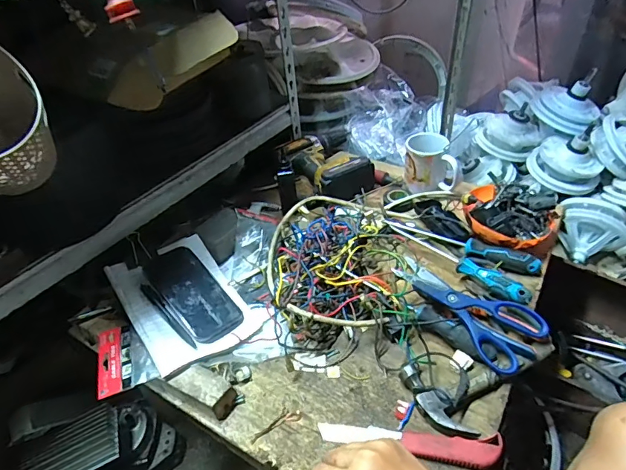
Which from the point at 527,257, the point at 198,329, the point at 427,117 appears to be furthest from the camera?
the point at 427,117

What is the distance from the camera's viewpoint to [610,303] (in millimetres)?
807

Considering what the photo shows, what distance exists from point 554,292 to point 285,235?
1.902ft

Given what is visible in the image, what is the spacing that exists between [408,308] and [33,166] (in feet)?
1.614

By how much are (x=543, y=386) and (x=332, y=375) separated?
438 millimetres

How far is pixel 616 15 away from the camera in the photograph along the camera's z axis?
1.088 m

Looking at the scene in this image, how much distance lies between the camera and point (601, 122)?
85.4 cm

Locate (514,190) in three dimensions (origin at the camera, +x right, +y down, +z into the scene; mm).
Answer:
(335, -74, 703)

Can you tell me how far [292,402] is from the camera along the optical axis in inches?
21.57

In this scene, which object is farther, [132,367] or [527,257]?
[527,257]

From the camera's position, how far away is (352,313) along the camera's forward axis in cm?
61.5

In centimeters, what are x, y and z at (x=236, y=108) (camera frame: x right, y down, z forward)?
(-16.4, -26.8, 89.6)

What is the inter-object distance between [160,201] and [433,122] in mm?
659

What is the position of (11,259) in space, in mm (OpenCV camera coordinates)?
(-441, 36, 616)

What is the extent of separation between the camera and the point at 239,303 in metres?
0.652

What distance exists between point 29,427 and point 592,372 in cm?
97.5

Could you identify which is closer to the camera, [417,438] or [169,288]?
[417,438]

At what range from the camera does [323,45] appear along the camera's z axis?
1.030 meters

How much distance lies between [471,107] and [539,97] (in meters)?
0.528

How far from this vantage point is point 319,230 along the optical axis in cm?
72.3

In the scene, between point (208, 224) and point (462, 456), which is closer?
point (462, 456)

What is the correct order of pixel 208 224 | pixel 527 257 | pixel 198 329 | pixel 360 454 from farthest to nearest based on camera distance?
pixel 208 224
pixel 527 257
pixel 198 329
pixel 360 454

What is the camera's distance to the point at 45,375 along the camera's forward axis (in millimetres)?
742
